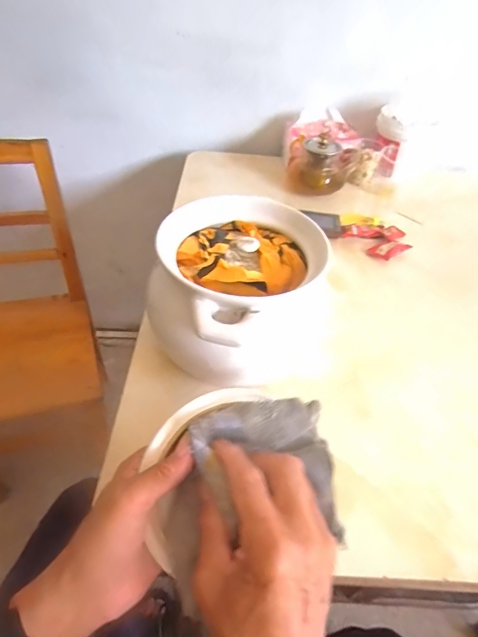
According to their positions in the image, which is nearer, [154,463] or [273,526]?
[273,526]

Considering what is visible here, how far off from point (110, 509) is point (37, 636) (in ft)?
0.29

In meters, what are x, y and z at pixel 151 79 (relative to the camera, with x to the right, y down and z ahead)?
(-0.189, -0.517, 0.837)

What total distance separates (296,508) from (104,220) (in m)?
0.95

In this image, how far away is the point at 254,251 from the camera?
0.42m

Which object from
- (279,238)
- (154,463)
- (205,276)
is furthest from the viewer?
(279,238)

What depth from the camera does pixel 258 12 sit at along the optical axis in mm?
725

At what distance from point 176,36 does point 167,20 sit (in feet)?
0.10

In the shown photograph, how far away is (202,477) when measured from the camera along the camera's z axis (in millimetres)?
278

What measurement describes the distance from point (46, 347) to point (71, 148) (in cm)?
49.3

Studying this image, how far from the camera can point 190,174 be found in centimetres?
80.2

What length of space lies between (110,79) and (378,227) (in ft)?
2.12

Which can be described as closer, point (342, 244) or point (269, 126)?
point (342, 244)

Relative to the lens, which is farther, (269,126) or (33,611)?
(269,126)

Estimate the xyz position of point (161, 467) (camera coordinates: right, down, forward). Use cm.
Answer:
(-5.7, 10.8, 28.0)

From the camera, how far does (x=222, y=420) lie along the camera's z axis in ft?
0.96

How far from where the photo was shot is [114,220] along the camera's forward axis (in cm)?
102.9

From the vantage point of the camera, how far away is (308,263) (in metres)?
0.41

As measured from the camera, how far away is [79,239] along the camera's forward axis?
1054mm

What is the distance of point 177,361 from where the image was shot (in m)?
0.44

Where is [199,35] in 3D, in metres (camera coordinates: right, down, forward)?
(-0.077, -0.560, 0.763)

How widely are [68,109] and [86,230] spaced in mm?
287

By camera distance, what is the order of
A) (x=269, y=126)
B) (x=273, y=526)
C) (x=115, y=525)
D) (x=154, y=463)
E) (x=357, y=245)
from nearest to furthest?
(x=273, y=526), (x=115, y=525), (x=154, y=463), (x=357, y=245), (x=269, y=126)
